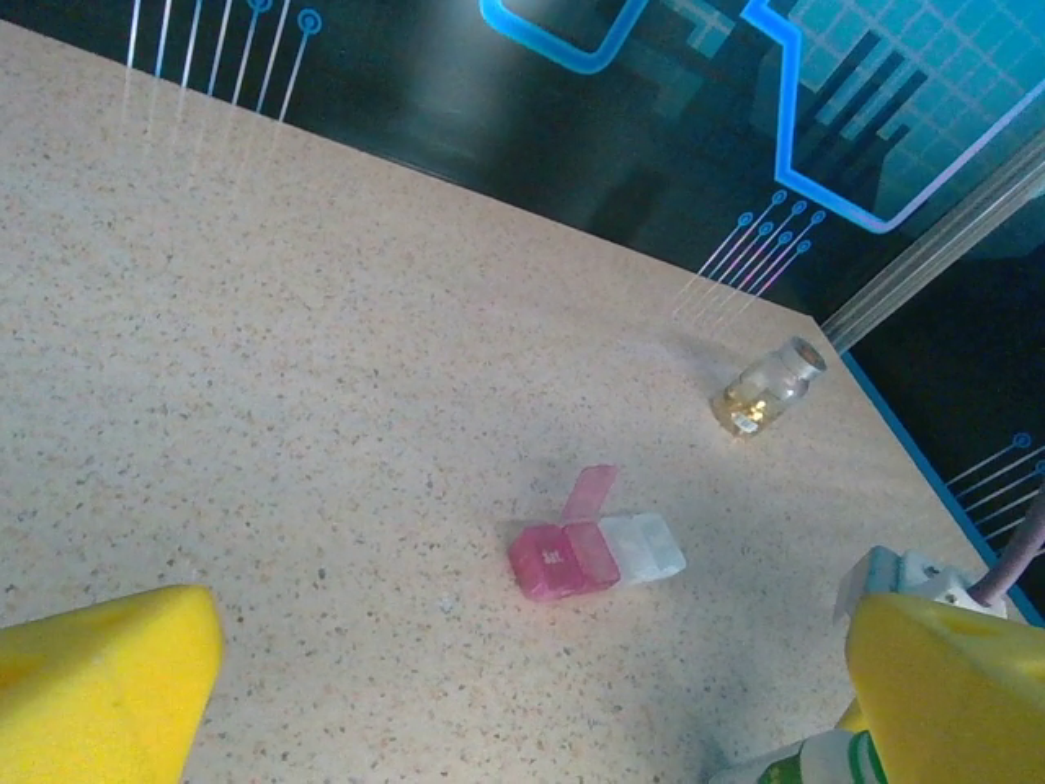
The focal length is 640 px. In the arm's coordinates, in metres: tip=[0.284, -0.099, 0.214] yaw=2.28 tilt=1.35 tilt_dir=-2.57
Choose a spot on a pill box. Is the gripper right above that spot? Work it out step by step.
Pill box: pixel (591, 557)
Going straight down, the gripper lands: below the picture
Error right in the picture ≈ 0.144 m
Error up in the picture ≈ 0.160 m
Picture right, in the arm's axes = (cos(yaw), sin(yaw)) = (cos(2.28), sin(2.28)) = (-0.651, 0.759)
Picture up, in the arm's axes = (-sin(yaw), cos(yaw)) = (-0.759, -0.651)
Move = error right × picture right + error up × picture up = 0.144 × (-0.651, 0.759) + 0.160 × (-0.759, -0.651) = (-0.215, 0.005) m
Goal = tip + move = (0.284, -0.099) + (-0.215, 0.005) = (0.069, -0.094) m
Distance to move = √((-0.215)² + 0.005²) = 0.215 m
Lined up (within 0.02 m)? 0.215 ≥ 0.02, so no
